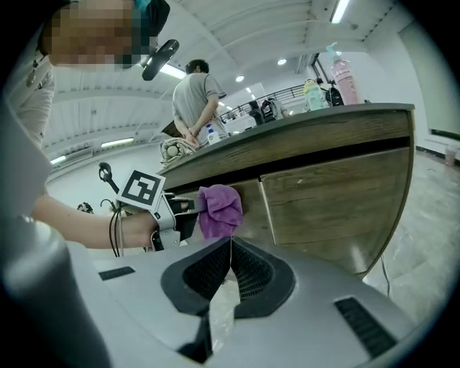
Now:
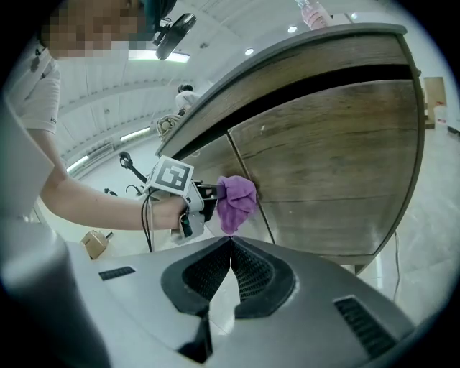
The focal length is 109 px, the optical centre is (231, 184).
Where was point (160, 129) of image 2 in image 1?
[165, 154]
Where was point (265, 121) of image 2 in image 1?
[303, 175]
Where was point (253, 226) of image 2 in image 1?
hidden
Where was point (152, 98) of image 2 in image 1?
[142, 109]
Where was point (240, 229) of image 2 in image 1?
hidden
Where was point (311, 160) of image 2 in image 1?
[332, 210]
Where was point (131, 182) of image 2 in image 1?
[108, 196]
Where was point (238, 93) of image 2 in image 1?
[285, 143]
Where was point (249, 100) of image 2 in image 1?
[294, 155]
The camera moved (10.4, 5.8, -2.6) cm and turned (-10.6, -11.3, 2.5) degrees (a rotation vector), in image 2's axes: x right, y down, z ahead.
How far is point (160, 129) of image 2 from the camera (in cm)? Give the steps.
Match in image 1: (165, 154)
Lens distortion: too large to triangulate
Estimated depth ~ 30.8 cm
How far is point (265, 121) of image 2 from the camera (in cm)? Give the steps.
Match in image 1: (303, 175)
Lens distortion: too large to triangulate
Estimated depth ~ 17.1 cm
